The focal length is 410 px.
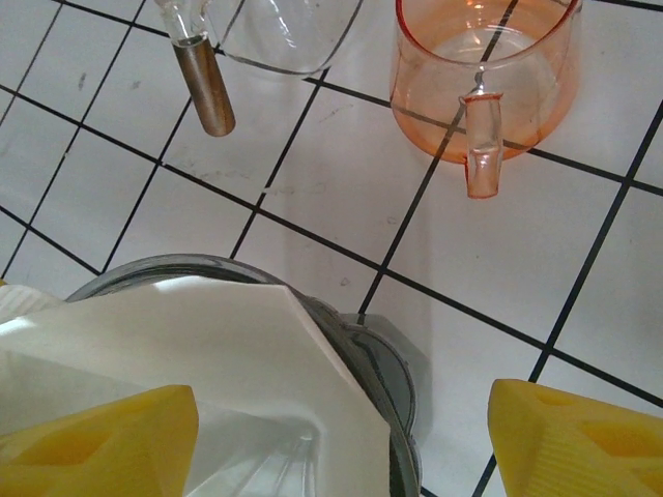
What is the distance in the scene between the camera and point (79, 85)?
0.37m

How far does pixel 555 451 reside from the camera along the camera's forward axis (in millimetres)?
66

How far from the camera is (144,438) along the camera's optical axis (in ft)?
0.23

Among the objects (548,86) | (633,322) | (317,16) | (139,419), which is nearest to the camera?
(139,419)

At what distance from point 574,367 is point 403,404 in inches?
3.62

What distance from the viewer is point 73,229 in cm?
33.7

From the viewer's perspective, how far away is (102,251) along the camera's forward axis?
1.062 ft

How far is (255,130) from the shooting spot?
0.30 m

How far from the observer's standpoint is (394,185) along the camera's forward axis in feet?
0.85

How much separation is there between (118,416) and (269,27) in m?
0.31

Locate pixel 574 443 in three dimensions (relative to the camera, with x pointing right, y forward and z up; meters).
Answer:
(0.037, 0.062, -0.029)

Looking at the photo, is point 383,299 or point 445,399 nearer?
point 445,399

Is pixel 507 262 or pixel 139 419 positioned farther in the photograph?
pixel 507 262

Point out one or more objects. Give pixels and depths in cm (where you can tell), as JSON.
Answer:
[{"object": "orange see-through cup", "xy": [482, 78]}, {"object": "brown handle", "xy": [204, 87], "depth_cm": 23.7}]

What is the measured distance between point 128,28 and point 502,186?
345 millimetres

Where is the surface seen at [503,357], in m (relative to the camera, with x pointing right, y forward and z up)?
(0.094, 0.222, -0.057)

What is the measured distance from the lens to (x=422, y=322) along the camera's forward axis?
0.783 feet

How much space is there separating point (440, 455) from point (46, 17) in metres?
0.51
